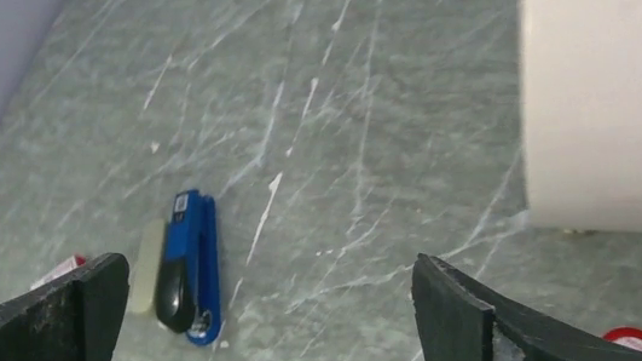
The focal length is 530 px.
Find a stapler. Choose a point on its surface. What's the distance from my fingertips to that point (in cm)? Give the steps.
Where the fingertips would meet: pixel (268, 267), depth ≈ 14.9 cm
Stapler: pixel (188, 294), depth ≈ 46.6 cm
Forward = object depth - fingertip depth = 46.6 - 14.9 = 31.7 cm
Right of the fingertips ≈ -8.4 cm
Down from the fingertips ≈ 6.5 cm
Total distance = √(forward² + right² + down²) = √(31.7² + (-8.4)² + 6.5²) = 33.4 cm
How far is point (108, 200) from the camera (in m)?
0.626
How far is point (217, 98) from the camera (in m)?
0.615
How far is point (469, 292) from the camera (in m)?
0.110
